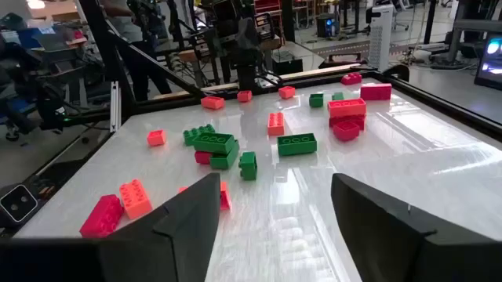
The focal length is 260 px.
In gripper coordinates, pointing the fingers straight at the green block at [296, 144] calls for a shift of 6.6 cm right and 10.0 cm down.
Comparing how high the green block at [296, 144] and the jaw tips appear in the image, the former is higher.
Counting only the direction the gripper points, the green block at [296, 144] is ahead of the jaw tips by 30.0 cm.
